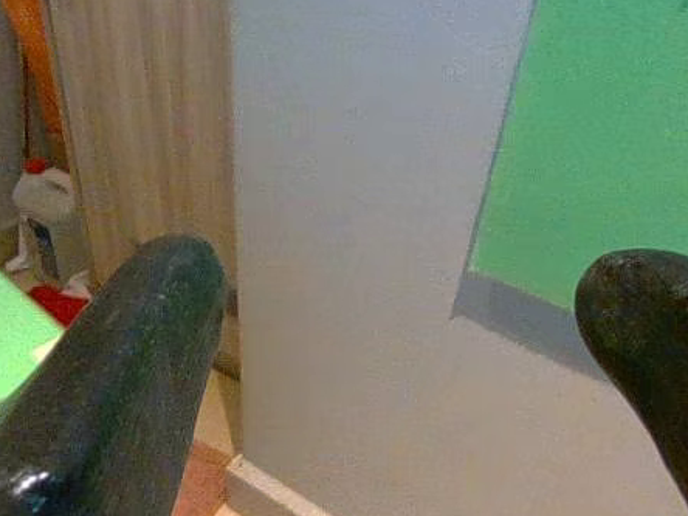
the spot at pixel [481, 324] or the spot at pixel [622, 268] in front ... the spot at pixel [622, 268]
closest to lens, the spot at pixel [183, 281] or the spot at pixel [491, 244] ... the spot at pixel [183, 281]
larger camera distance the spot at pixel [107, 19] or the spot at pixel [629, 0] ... the spot at pixel [107, 19]
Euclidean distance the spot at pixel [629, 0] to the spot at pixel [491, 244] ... 21.1 centimeters
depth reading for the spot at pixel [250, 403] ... 84.8 centimeters
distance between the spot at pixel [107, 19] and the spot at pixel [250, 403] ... 57.3 centimeters
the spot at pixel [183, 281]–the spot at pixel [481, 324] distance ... 50.8 centimeters
